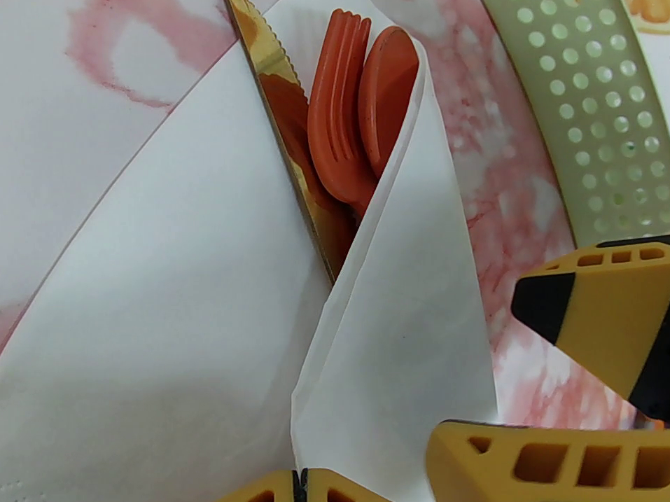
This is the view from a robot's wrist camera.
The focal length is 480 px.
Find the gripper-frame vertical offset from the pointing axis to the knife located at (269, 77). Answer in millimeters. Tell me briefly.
The gripper should go 72 millimeters up.

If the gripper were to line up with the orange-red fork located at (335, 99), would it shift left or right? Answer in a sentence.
From the hand's current position, the orange-red fork located at (335, 99) is to the right.

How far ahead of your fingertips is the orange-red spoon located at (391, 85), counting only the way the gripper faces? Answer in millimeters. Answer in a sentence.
For the fingertips to be even with the orange-red spoon located at (391, 85), the arm must advance 59 millimeters.

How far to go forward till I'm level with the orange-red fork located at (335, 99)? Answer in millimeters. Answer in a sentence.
Projected onto the approach axis, the distance from the fingertips to the orange-red fork located at (335, 99) comes to 54 millimeters.

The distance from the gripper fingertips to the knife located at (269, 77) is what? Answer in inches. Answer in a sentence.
The gap from the gripper tips to the knife located at (269, 77) is around 3.5 inches.

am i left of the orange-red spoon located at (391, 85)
yes

